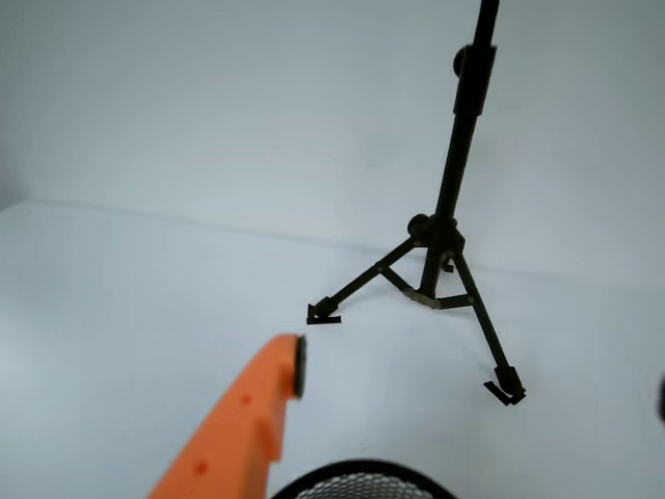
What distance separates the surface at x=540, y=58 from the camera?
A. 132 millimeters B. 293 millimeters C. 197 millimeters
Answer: B
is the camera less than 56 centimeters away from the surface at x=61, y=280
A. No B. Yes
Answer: B
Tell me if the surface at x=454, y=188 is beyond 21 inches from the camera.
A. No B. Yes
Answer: A
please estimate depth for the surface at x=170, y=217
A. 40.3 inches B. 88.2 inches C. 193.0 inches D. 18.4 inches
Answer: D
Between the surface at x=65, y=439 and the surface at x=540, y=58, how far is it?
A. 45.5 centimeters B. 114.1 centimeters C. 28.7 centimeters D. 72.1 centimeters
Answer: A
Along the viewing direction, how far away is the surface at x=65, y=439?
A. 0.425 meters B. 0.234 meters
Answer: B
